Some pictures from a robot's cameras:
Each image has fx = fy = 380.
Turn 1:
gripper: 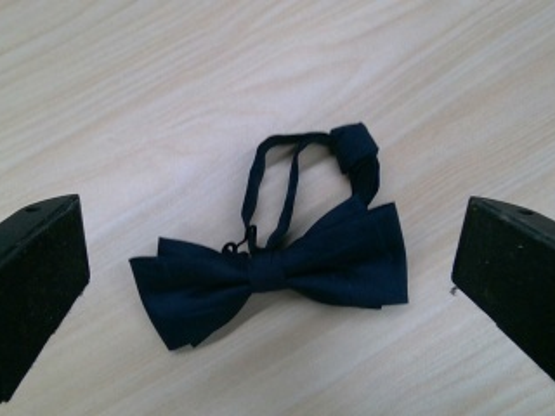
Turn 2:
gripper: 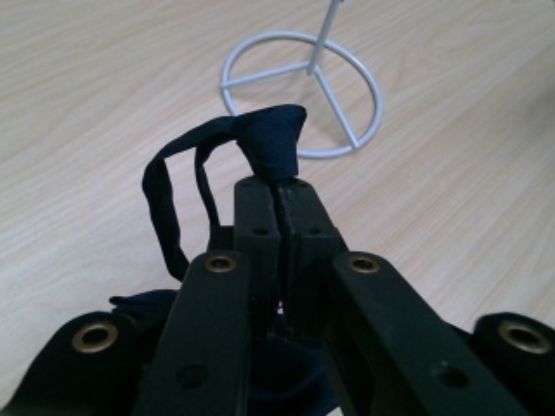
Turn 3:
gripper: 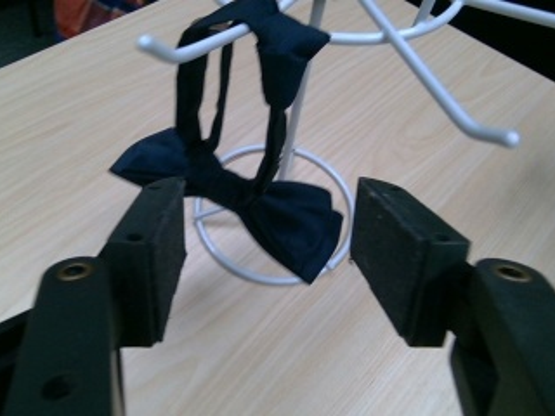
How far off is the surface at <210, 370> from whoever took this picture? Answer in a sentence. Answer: The estimated depth of the surface at <210, 370> from the camera is 10.0 inches.
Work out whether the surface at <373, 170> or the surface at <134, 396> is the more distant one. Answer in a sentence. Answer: Of the surface at <373, 170> and the surface at <134, 396>, the camera is farther from the surface at <373, 170>.
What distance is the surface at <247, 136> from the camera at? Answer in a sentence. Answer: From the viewpoint of this photo, the surface at <247, 136> is 14.3 inches away.
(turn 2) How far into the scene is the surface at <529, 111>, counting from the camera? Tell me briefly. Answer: The scene depth at the surface at <529, 111> is 14.9 inches.
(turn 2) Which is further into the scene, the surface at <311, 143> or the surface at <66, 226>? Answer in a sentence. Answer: Between the surface at <311, 143> and the surface at <66, 226>, the one lying at greater depth is the surface at <311, 143>.
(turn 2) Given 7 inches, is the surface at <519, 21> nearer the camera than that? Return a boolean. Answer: false
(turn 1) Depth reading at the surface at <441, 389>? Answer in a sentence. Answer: The surface at <441, 389> lies at roughly 6.9 inches from the camera.
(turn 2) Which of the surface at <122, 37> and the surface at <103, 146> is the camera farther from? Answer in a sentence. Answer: As for the surface at <122, 37> and the surface at <103, 146>, the farther away is the surface at <122, 37>.
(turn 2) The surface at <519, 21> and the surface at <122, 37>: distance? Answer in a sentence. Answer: The segment joining the surface at <519, 21> and the surface at <122, 37> has a length of 16.9 inches.
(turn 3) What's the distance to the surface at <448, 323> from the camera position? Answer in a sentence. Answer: Along the camera's viewing axis, the surface at <448, 323> is 3.3 inches out.
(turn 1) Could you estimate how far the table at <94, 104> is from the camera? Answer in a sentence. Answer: Along the camera's viewing axis, the table at <94, 104> is 8.4 inches out.
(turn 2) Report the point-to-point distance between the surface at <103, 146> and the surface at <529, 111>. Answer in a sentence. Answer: Taking depth into account, the surface at <103, 146> and the surface at <529, 111> are 15.2 inches apart.
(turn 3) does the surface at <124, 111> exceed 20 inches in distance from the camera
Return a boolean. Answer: false
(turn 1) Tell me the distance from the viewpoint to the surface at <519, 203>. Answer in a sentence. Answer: Seen from the camera, the surface at <519, 203> lies at a depth of 7.7 inches.
